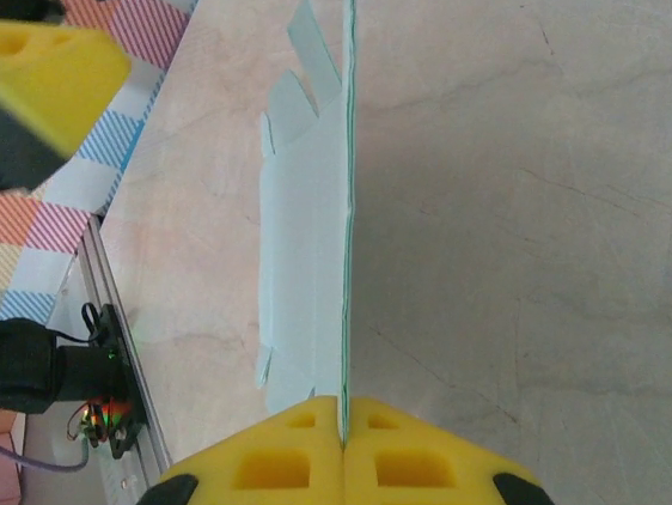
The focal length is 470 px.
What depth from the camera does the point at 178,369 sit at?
1.536 feet

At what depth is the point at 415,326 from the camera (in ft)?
0.913

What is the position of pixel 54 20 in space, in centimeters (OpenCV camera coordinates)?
(-13.9, -11.5, 22.9)

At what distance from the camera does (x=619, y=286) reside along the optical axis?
20.5cm

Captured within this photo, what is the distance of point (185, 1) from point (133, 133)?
0.692 ft

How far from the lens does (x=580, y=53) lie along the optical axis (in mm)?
237

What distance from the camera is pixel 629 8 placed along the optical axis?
0.224 metres

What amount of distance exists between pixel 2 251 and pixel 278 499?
848mm

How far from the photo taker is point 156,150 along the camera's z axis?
0.625 meters

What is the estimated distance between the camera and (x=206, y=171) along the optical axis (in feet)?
1.668

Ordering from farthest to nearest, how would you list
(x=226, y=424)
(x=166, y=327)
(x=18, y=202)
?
1. (x=18, y=202)
2. (x=166, y=327)
3. (x=226, y=424)

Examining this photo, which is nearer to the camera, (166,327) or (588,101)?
(588,101)

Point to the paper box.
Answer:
(304, 257)

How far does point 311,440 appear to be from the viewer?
7.4cm

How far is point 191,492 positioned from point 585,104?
24.5 centimetres

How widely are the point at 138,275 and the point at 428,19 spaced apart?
0.452 metres

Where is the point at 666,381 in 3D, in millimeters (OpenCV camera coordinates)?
(133, 52, 187)

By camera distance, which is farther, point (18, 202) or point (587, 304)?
point (18, 202)
